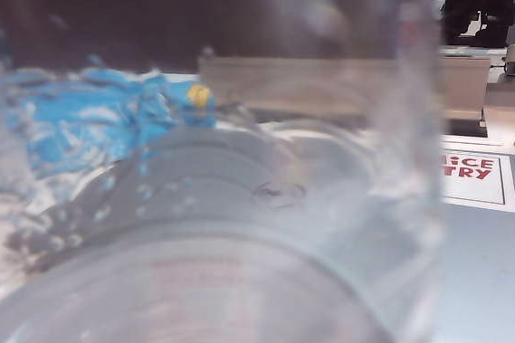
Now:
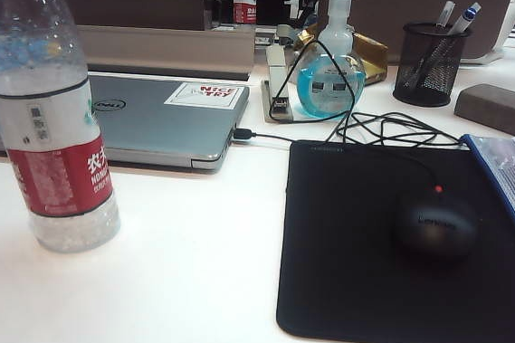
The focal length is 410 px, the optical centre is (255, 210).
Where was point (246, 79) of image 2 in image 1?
[484, 133]
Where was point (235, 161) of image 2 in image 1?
out of view
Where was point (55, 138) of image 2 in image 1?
out of view
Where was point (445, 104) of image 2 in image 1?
out of view
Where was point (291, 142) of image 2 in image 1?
out of view
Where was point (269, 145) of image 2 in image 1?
out of view
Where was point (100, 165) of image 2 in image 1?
out of view
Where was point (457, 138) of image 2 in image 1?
out of view
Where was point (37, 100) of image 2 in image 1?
out of view
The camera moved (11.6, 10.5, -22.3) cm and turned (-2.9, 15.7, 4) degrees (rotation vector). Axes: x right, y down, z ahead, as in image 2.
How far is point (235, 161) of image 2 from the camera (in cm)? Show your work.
Same point in image 1: out of view, so can't triangulate
Depth by eye ≈ 44.5 cm
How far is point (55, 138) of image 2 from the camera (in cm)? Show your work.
Same point in image 1: out of view, so can't triangulate
Depth by eye ≈ 26.4 cm
